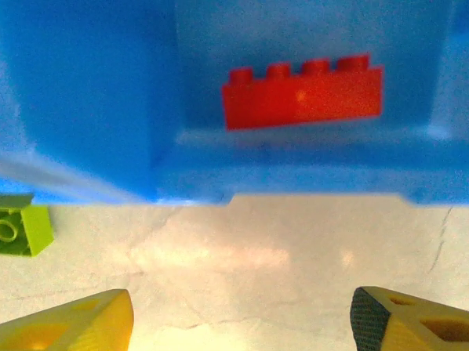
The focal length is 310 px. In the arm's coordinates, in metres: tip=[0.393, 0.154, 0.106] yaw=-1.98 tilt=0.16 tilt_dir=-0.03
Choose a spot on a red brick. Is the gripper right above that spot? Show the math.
Red brick: at (303, 92)
Spot straight below the gripper: (250, 201)
Gap right in the image ≈ 0.023 m
Gap up in the image ≈ 0.060 m
Image right, in the arm's axes = (cos(yaw), sin(yaw)) = (cos(-1.98), sin(-1.98)) = (-0.398, -0.917)
Image up, in the arm's axes = (-sin(yaw), cos(yaw)) = (0.917, -0.398)
Move = gap right × image right + gap up × image up = 0.023 × (-0.398, -0.917) + 0.060 × (0.917, -0.398) = (0.046, -0.045) m
Goal = tip + move = (0.393, 0.154) + (0.046, -0.045) = (0.439, 0.109) m
Distance to move = √(0.046² + (-0.045)²) = 0.064 m
Lined up (within 0.02 m)? 0.064 ≥ 0.02, so no
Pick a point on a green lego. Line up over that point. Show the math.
Green lego: at (14, 228)
Spot straight below the gripper: (250, 201)
Gap right in the image ≈ -0.134 m
Gap up in the image ≈ -0.011 m
Image right, in the arm's axes = (cos(yaw), sin(yaw)) = (cos(-1.98), sin(-1.98)) = (-0.398, -0.917)
Image up, in the arm's axes = (-sin(yaw), cos(yaw)) = (0.917, -0.398)
Move = gap right × image right + gap up × image up = -0.134 × (-0.398, -0.917) + (-0.011) × (0.917, -0.398) = (0.043, 0.127) m
Goal = tip + move = (0.393, 0.154) + (0.043, 0.127) = (0.436, 0.281) m
Distance to move = √(0.043² + 0.127²) = 0.134 m
Lined up before moving (within 0.02 m)? 0.134 ≥ 0.02, so no
